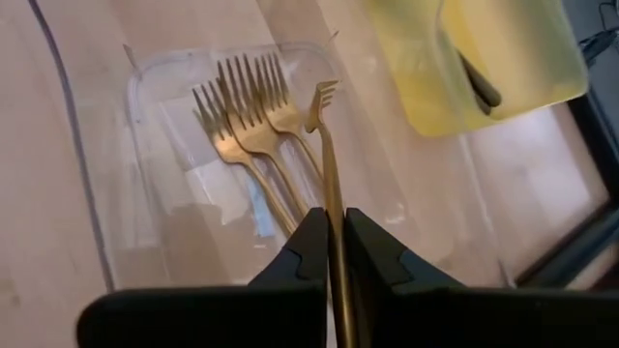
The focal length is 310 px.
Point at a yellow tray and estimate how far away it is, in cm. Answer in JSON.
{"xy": [510, 34], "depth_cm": 27.7}
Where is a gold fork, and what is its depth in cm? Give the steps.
Pixel: (254, 131)
Opposite edges: (241, 146), (276, 132)
Size in the image = √((276 - 241)² + (146 - 132)²) = 38 px
Physical size ≈ 2.6 cm
Distance = focal length × physical size / size in the image = 310 × 2.6 / 38 = 21.2 cm
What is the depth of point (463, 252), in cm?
25.1
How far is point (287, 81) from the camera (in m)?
0.22
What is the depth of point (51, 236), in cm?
16.5
